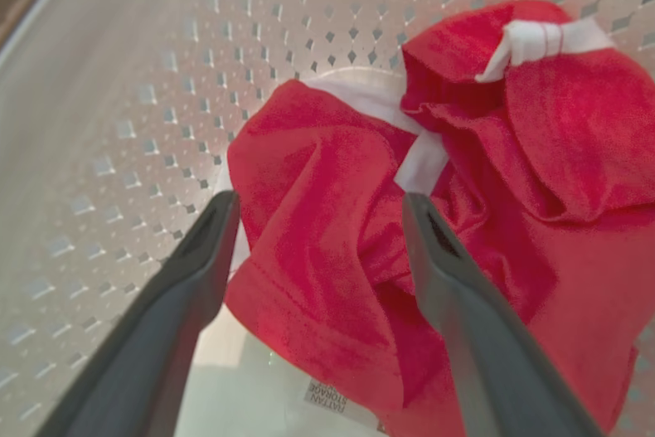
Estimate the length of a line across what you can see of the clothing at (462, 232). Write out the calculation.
Actual span ≈ 16.7 cm
Endpoints: (340, 392), (607, 45)
Span in the image = sqrt((607 - 340)^2 + (392 - 45)^2) = 438 px
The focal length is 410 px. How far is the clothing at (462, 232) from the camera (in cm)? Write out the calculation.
Distance = focal length * actual span / span in the image = 410 * 16.7 / 438 = 15.6 cm
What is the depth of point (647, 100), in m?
0.148
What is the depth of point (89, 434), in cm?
5.3
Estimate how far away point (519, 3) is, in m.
0.156
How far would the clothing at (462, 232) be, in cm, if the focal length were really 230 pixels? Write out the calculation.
Distance = focal length * actual span / span in the image = 230 * 16.7 / 438 = 8.8 cm
